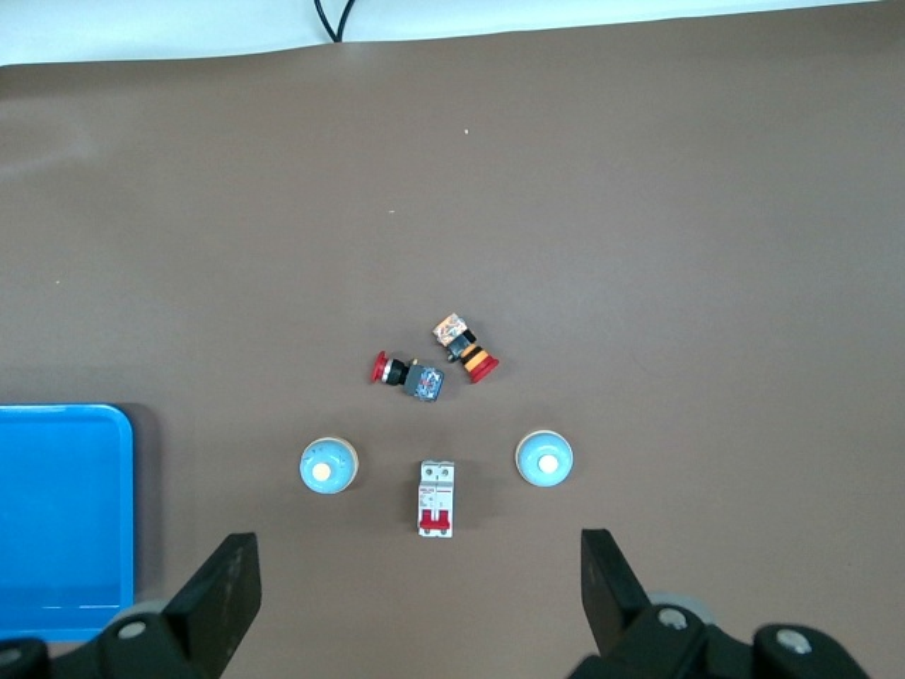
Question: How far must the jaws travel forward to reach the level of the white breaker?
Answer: 41.3 cm

